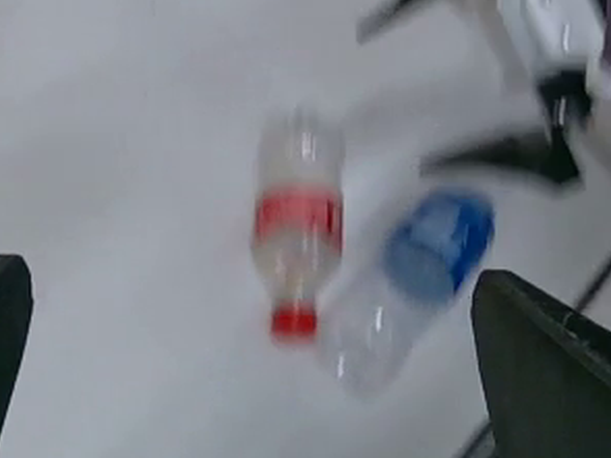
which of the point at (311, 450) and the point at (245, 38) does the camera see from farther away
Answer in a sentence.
Seen from the camera, of the point at (311, 450) and the point at (245, 38) the further one is the point at (245, 38).
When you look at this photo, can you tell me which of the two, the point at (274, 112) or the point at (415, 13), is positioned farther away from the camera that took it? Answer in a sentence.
Measured from the camera, the farther of the point at (274, 112) and the point at (415, 13) is the point at (415, 13).
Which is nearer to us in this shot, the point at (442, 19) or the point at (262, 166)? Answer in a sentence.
Of the point at (442, 19) and the point at (262, 166), the shallower in depth is the point at (262, 166).
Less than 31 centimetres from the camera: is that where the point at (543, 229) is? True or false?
false
